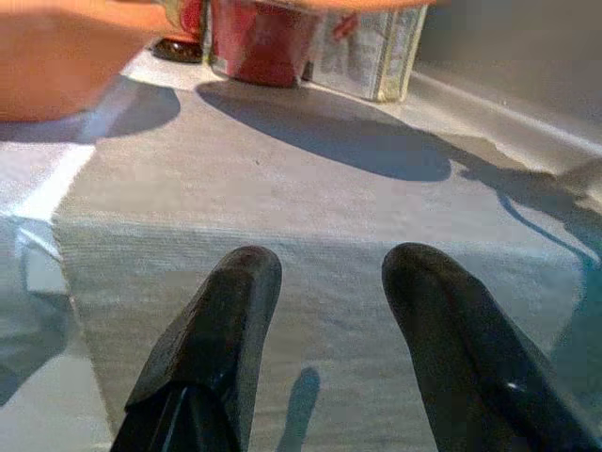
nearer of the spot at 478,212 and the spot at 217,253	The spot at 217,253.
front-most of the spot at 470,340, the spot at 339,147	The spot at 470,340.
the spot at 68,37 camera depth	6.4 in.
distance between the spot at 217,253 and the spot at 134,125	4.8 in.
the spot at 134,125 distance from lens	8.9 in.
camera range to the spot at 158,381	2.3 in.
